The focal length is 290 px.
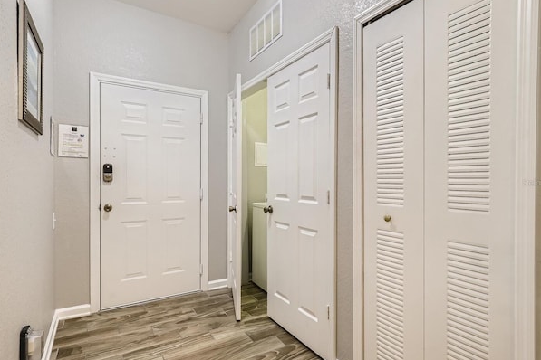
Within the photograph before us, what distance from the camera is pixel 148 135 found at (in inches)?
111

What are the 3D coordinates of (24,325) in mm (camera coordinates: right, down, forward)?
(-1028, 609, 1190)

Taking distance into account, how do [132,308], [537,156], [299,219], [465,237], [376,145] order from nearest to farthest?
[537,156], [465,237], [376,145], [299,219], [132,308]

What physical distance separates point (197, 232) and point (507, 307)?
2622 millimetres

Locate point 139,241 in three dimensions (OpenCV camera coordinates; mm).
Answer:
(-1276, 595, 2772)

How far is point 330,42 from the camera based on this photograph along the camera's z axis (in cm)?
177

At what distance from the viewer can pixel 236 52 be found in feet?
10.0

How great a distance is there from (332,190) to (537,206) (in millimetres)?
966

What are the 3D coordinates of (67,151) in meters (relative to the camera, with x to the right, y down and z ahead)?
(-1.75, -0.25, 2.47)

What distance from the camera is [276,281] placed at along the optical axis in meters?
2.34

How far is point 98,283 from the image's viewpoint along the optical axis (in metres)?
2.58

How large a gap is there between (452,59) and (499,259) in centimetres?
80

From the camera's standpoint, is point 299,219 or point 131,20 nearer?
point 299,219

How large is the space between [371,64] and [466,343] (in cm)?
134

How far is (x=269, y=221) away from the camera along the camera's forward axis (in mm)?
2425

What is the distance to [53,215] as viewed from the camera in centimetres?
236

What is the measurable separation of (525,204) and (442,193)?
0.29 metres

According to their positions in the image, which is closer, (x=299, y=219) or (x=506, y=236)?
(x=506, y=236)

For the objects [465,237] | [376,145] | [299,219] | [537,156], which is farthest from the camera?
[299,219]

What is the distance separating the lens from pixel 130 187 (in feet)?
8.95

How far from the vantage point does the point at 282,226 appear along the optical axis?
89.2 inches

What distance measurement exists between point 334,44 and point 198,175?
193 centimetres
